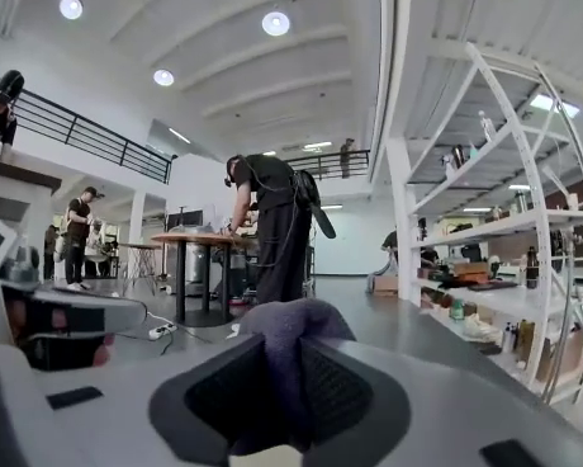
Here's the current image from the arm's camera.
What's the depth of the spot at pixel (287, 141) in this frame?
7.62 meters
Estimate how far from the lens the spot at pixel (199, 168) is.
4.85 meters
the depth at the spot at pixel (394, 146)?
2.53 meters
